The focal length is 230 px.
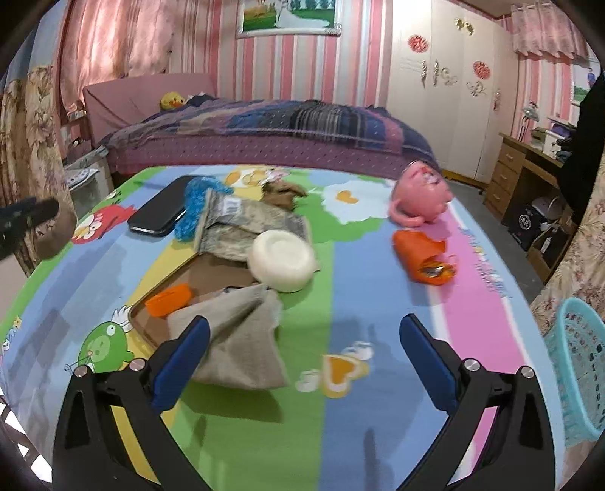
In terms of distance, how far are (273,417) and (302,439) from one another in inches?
0.93

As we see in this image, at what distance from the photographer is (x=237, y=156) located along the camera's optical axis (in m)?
1.066

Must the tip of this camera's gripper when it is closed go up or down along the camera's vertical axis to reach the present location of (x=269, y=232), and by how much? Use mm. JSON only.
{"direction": "up", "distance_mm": 51}

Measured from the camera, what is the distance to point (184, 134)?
1024 millimetres

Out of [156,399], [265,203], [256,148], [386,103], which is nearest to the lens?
[156,399]

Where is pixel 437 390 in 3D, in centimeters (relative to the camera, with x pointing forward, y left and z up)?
(6.3, -4.9, -5.2)

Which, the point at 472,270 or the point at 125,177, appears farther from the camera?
the point at 125,177

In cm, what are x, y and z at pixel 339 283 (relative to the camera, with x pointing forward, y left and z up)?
(21.3, -3.3, -3.3)

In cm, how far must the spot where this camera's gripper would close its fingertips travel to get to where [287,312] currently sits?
5.9

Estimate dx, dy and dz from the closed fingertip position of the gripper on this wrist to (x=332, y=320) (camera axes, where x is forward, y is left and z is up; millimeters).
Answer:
(51, -22, -22)

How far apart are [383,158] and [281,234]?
91.0 cm

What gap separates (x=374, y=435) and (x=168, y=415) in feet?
0.444

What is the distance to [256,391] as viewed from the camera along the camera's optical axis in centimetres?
13.0

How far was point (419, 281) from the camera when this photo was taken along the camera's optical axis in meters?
0.210

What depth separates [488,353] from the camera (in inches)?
5.66

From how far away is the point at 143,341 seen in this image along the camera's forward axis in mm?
145

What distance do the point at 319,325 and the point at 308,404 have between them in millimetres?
65

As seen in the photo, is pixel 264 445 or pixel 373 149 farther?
pixel 373 149

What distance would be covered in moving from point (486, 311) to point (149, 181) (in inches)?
22.76

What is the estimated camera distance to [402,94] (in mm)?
1778

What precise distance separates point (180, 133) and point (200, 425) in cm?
132.3

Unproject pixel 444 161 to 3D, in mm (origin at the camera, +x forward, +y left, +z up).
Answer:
(2083, -1540, 949)

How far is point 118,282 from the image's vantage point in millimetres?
190

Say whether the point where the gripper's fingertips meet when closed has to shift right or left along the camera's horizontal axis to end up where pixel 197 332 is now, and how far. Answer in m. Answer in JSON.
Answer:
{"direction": "left", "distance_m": 0.049}

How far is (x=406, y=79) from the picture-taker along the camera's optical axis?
1.668m

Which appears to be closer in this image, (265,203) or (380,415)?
(380,415)

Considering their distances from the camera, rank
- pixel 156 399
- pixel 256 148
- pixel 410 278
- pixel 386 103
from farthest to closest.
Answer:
pixel 386 103 > pixel 256 148 > pixel 410 278 > pixel 156 399
